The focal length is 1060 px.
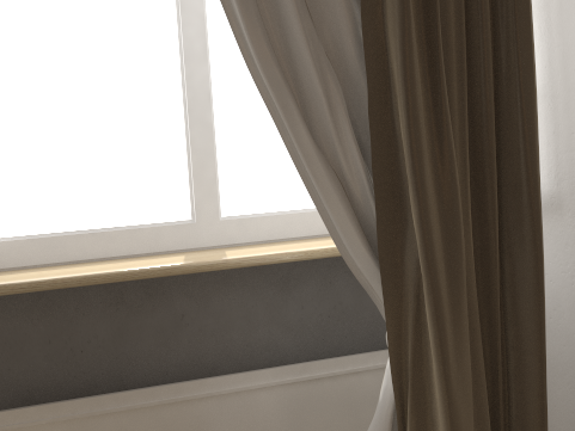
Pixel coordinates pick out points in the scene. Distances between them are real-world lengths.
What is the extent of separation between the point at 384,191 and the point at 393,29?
1.29 feet

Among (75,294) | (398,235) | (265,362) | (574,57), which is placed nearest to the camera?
(398,235)

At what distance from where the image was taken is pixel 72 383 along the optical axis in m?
3.09

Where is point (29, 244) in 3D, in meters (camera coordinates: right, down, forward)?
(-0.76, 0.08, 3.14)

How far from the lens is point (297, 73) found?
2587 millimetres

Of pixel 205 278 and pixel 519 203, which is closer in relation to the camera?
pixel 519 203

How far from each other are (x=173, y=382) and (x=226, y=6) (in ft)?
4.07

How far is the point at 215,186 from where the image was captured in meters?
3.37

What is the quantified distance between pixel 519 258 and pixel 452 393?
42 cm

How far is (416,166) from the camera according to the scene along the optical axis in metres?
2.52

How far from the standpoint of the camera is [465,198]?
2722 mm

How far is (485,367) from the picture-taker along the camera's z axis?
278cm

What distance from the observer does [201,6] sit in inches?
131

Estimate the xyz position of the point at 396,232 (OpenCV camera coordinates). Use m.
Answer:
(0.27, 0.04, 2.61)

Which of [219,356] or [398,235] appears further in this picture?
[219,356]

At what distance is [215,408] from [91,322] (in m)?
0.45

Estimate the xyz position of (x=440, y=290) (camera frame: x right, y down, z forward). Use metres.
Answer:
(0.37, 0.18, 2.54)

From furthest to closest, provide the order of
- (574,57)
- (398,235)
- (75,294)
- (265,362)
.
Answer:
(265,362)
(75,294)
(574,57)
(398,235)

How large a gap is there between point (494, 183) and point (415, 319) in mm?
420

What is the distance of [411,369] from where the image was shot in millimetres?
2611

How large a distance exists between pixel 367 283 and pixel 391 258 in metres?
0.13

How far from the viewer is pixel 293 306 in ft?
11.0

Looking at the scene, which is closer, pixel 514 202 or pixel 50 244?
pixel 514 202
